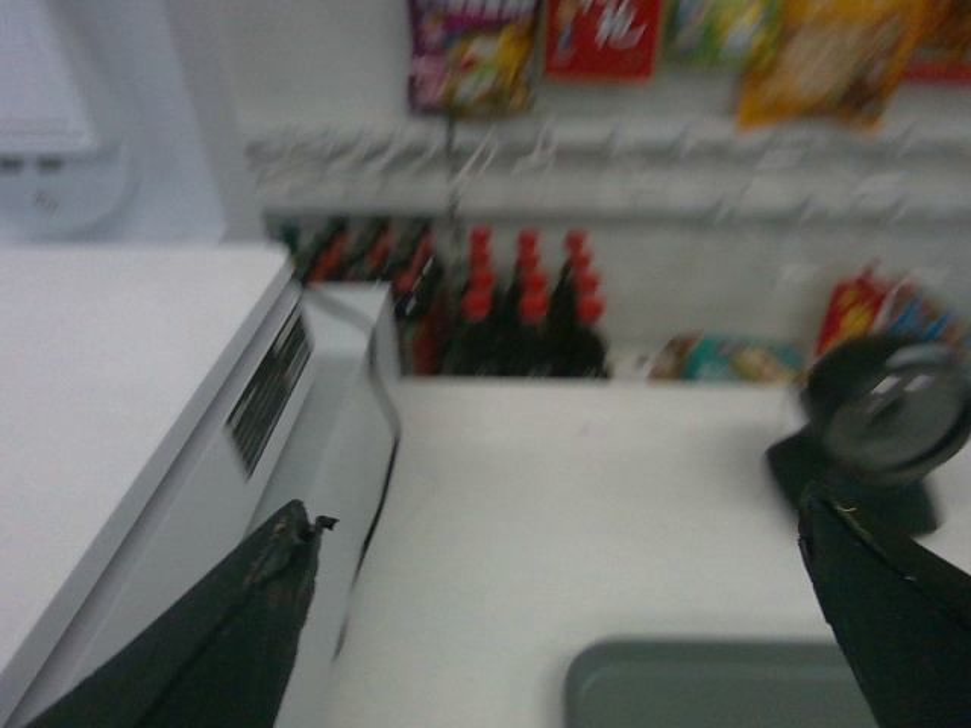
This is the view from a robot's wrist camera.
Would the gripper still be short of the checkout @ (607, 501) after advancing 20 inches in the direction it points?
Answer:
No
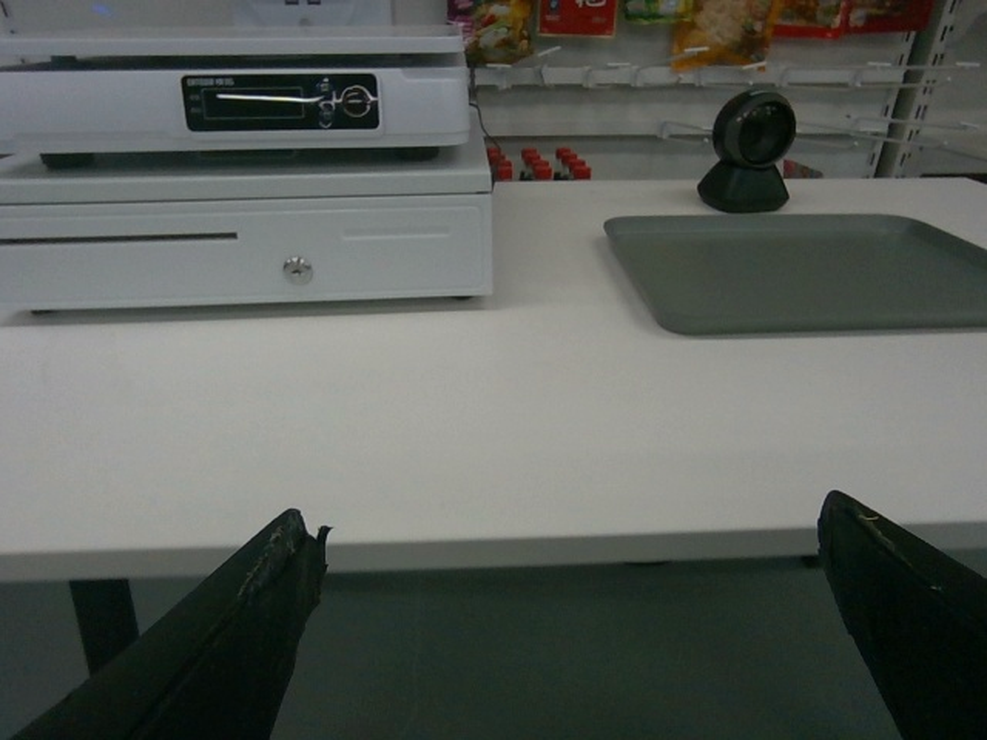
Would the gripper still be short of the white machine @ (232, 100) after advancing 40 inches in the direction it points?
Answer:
No
